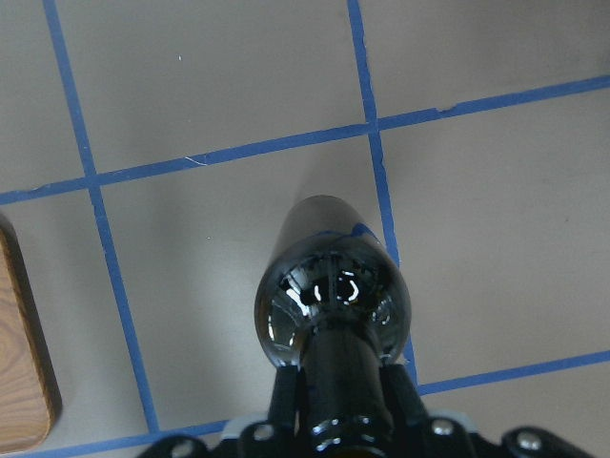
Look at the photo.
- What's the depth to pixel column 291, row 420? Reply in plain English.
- Around 4.7 inches.
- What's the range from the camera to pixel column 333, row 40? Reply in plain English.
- That's 14.3 inches.
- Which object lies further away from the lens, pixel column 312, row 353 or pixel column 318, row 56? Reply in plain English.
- Farther: pixel column 318, row 56
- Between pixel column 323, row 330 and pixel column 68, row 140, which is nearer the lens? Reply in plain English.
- Pixel column 323, row 330.
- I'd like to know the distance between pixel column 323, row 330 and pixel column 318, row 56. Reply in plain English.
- About 10.4 inches, straight-line.
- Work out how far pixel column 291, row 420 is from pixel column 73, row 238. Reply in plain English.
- Somewhere around 13.3 inches.
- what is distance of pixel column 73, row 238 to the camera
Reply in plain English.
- About 15.2 inches.
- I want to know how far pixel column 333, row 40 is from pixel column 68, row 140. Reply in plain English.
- The distance is about 9.4 inches.
